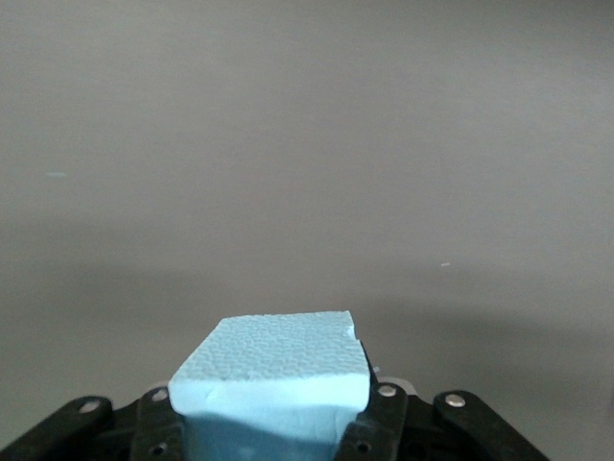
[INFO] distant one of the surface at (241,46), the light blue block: The surface at (241,46)
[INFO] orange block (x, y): Orange block not visible
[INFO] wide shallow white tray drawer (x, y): Not in this picture
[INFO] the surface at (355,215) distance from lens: 396mm
